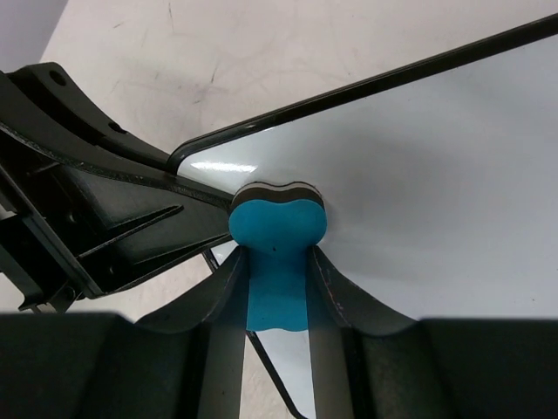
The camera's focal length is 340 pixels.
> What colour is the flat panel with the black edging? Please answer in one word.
White
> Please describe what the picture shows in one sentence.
A blue object with a dark layered backing, resembling a whiteboard eraser, is held between two dark gripper fingers against a white panel with black edging, beside a black bracket-like part.
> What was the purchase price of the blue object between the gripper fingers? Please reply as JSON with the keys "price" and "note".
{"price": null, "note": "The price cannot be determined from the photo."}
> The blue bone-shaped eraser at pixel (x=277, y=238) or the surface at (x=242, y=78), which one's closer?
the blue bone-shaped eraser at pixel (x=277, y=238)
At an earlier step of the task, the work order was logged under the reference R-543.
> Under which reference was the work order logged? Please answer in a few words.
Reference R-543
